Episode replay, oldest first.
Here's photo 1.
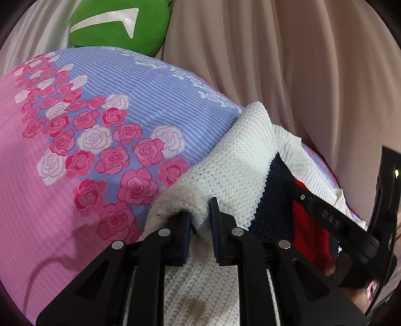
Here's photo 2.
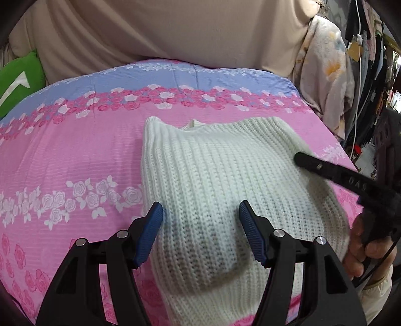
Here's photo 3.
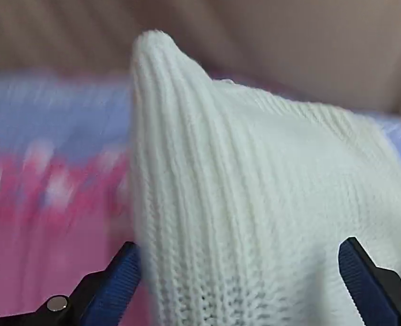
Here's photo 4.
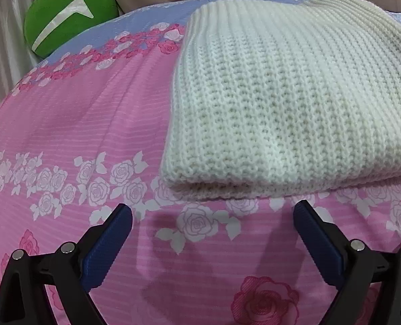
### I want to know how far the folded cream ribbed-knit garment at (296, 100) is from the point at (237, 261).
Around 9.3 centimeters, point to point.

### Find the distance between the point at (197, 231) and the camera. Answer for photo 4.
Looks like 12.1 centimeters.

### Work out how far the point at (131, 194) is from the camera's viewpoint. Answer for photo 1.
It's roughly 11.1 centimeters from the lens.

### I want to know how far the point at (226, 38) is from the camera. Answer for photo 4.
11.4 centimeters.

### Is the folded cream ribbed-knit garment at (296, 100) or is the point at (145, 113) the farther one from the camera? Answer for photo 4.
Farther: the point at (145, 113)

